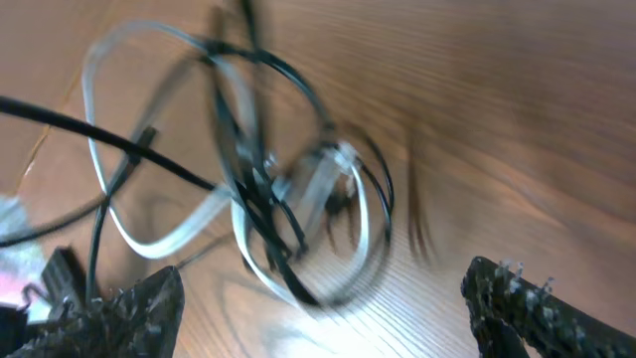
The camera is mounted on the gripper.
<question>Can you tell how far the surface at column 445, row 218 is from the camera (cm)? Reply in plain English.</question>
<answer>Along the camera's viewing axis, the surface at column 445, row 218 is 27.5 cm out.</answer>
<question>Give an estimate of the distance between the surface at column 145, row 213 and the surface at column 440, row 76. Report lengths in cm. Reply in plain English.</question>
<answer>The straight-line distance between the surface at column 145, row 213 and the surface at column 440, row 76 is 44.7 cm.</answer>
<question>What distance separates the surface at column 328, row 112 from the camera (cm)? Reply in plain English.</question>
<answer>The surface at column 328, row 112 appears at a camera distance of 36.8 cm.</answer>
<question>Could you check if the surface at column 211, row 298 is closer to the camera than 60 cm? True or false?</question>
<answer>True</answer>
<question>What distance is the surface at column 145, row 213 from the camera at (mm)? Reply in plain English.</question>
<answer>The distance from the camera to the surface at column 145, row 213 is 490 mm.</answer>
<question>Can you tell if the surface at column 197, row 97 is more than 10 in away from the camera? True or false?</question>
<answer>True</answer>
